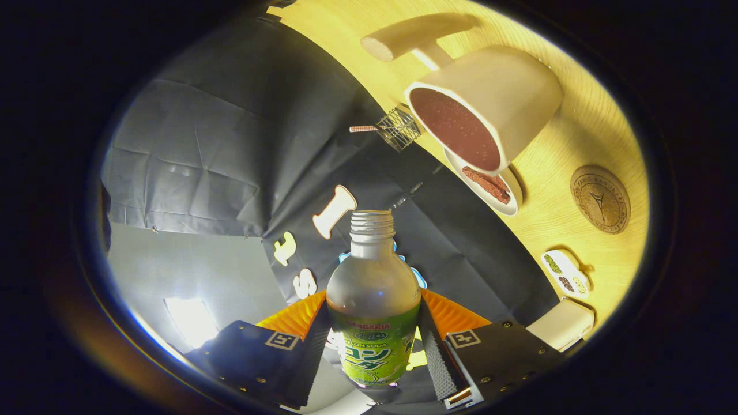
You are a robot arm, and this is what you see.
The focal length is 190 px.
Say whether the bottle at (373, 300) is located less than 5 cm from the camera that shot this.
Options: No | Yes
No
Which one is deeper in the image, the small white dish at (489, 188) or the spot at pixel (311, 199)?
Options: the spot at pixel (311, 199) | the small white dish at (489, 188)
the spot at pixel (311, 199)
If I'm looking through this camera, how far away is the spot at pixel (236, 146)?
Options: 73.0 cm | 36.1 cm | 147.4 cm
73.0 cm
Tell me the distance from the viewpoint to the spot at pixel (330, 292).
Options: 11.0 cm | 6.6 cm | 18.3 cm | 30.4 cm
11.0 cm
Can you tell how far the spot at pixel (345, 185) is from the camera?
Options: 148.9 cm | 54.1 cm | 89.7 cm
89.7 cm
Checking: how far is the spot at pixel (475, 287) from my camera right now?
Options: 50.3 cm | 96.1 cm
50.3 cm
